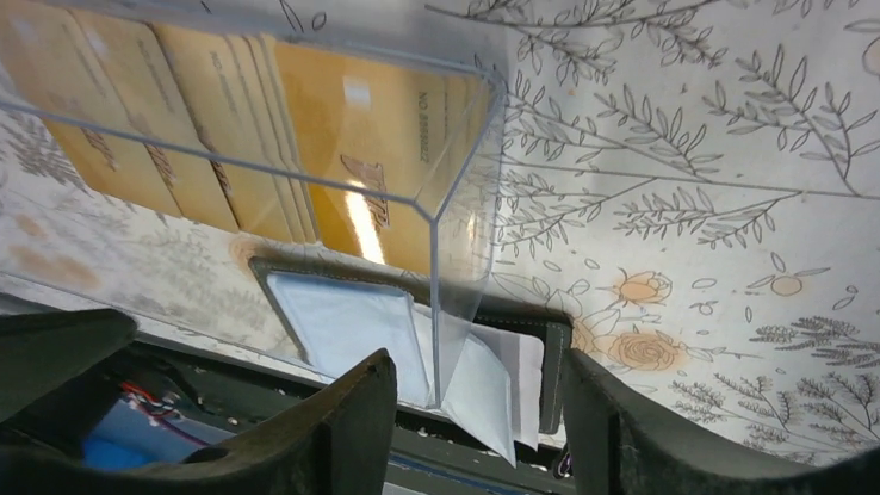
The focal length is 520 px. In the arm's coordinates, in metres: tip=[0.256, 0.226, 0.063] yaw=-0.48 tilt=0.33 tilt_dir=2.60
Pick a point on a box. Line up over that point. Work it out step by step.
Box: pixel (242, 128)
Going straight down, the gripper lands at: (531, 224)
Offset right in the picture ~ -0.100 m
Offset up in the picture ~ 0.029 m
Picture right, in the arm's axes = (cos(yaw), sin(yaw)) = (cos(-0.48), sin(-0.48)) = (0.887, -0.462)
Picture up, in the arm's axes = (-sin(yaw), cos(yaw)) = (0.462, 0.887)
Move = offset right * picture right + offset up * picture up = -0.100 * (0.887, -0.462) + 0.029 * (0.462, 0.887) = (-0.075, 0.072) m
Target = tip + move = (0.256, 0.226) + (-0.075, 0.072) = (0.181, 0.298) m
Length of the move = sqrt((-0.075)**2 + 0.072**2) = 0.104 m
Lined up to begin with (within 0.02 m)? 0.104 >= 0.02, so no
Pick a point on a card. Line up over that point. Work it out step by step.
Card: pixel (123, 41)
Going straight down, the gripper lands at: (531, 224)
Offset right in the picture ~ -0.134 m
Offset up in the picture ~ 0.056 m
Picture right, in the arm's axes = (cos(yaw), sin(yaw)) = (cos(-0.48), sin(-0.48)) = (0.887, -0.462)
Picture up, in the arm's axes = (-sin(yaw), cos(yaw)) = (0.462, 0.887)
Move = offset right * picture right + offset up * picture up = -0.134 * (0.887, -0.462) + 0.056 * (0.462, 0.887) = (-0.093, 0.112) m
Target = tip + move = (0.256, 0.226) + (-0.093, 0.112) = (0.163, 0.338) m
Length of the move = sqrt((-0.093)**2 + 0.112**2) = 0.146 m
Lined up to begin with (within 0.02 m)? 0.146 >= 0.02, so no
